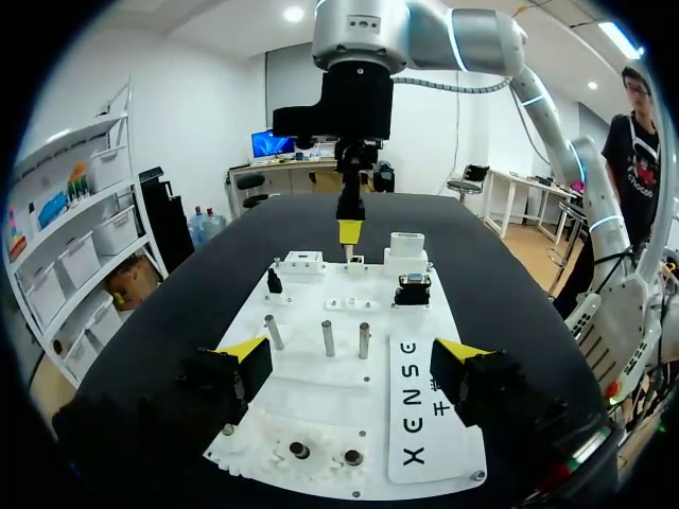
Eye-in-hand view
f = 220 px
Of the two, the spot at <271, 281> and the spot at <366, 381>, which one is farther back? The spot at <271, 281>
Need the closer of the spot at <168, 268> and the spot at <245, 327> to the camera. The spot at <245, 327>
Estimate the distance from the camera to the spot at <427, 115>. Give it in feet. 7.8 ft
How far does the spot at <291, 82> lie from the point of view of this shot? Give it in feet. 8.1 ft
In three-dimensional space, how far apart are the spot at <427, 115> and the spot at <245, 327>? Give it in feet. 10.3 ft
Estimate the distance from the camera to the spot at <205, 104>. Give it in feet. 5.4 ft
